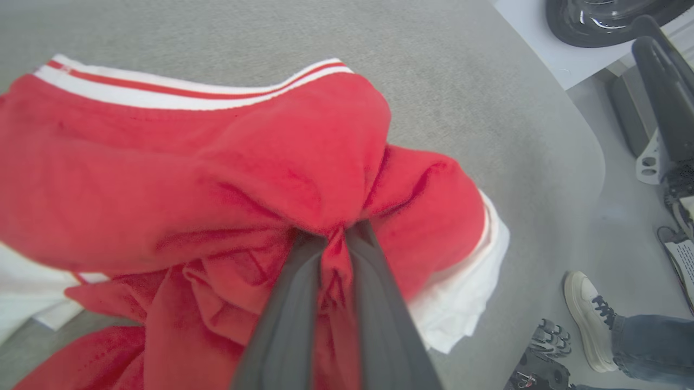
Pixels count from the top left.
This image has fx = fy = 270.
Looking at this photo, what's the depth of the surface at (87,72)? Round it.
18cm
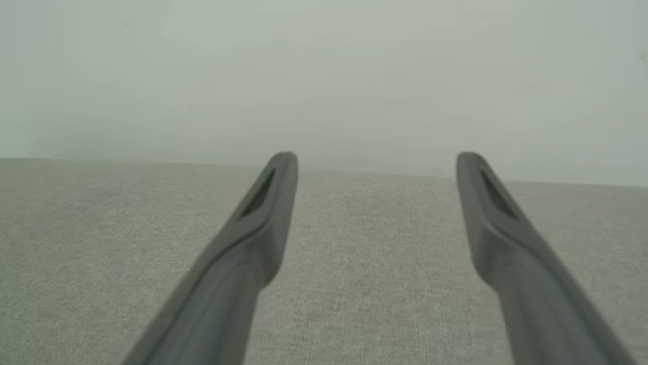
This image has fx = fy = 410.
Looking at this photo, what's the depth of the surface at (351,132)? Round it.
66cm
